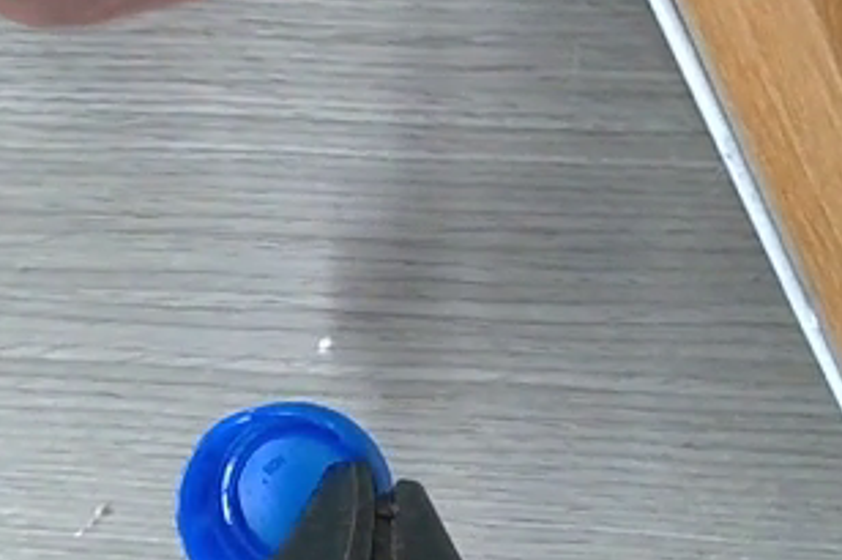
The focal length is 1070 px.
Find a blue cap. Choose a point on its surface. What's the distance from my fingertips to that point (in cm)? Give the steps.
Where the fingertips would meet: at (372, 497), depth ≈ 14.9 cm
Blue cap: at (252, 479), depth ≈ 14.6 cm
Ahead = object depth - fingertip depth = 14.6 - 14.9 = -0.3 cm
Right of the fingertips ≈ -1.6 cm
Down from the fingertips ≈ -0.3 cm
Total distance = sqrt(ahead^2 + right^2 + down^2) = sqrt((-0.3)^2 + (-1.6)^2 + (-0.3)^2) = 1.7 cm
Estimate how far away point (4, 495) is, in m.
0.242
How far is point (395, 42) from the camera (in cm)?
21.0
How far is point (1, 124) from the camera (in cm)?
22.3
